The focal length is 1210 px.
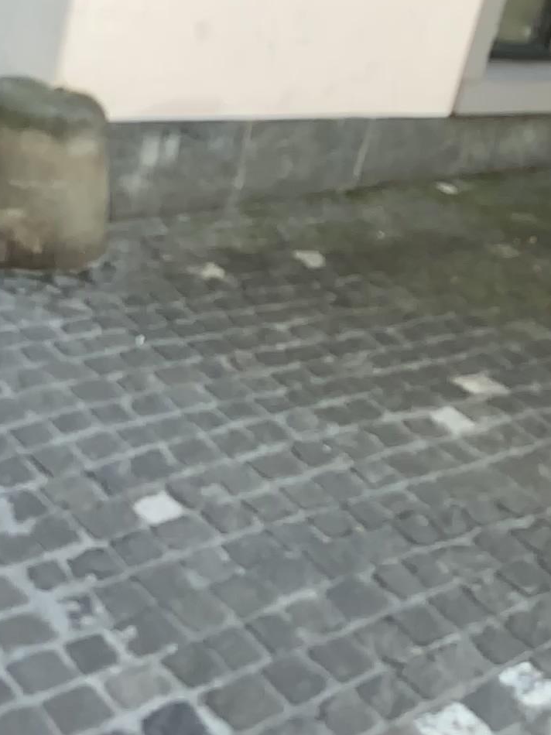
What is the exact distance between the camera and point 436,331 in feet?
11.5

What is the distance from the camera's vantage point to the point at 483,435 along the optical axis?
117 inches

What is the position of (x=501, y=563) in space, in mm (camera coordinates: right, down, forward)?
(458, 396, 2477)

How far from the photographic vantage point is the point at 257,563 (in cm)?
236

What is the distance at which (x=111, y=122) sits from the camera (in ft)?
11.7

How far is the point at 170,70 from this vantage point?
364 centimetres

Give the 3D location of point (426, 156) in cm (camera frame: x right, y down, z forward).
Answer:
(61, -86, 487)

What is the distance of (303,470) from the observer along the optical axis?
8.81ft

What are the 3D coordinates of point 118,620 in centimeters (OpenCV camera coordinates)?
(-27, 44, 215)

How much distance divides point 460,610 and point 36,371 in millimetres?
1167

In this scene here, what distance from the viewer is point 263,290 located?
355 cm

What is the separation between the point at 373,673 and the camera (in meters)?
2.12

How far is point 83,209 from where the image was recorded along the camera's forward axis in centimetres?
342
